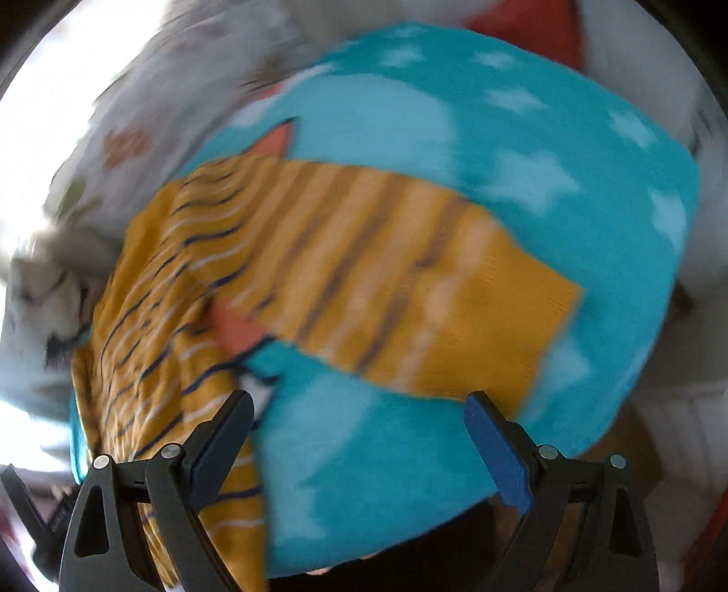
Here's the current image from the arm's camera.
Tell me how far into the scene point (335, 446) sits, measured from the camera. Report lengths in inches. Around 5.5 inches
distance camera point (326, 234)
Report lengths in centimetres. Around 17.3 centimetres
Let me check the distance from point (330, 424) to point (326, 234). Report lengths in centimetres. Around 11.5 centimetres
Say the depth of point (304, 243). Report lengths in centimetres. Around 17.9 centimetres
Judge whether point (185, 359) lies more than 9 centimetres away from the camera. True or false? True
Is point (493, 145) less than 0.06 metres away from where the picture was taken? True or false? False
